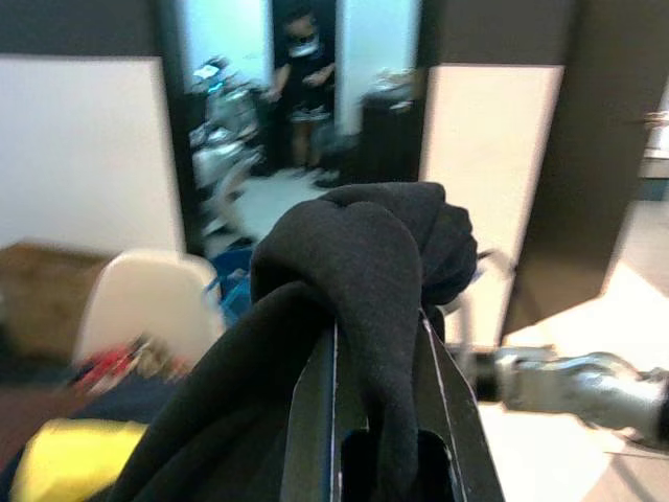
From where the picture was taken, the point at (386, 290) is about 0.078 meters away.
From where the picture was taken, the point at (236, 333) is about 0.101 meters away.
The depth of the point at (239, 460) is 0.100 meters.
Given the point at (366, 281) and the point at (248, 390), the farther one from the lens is the point at (248, 390).
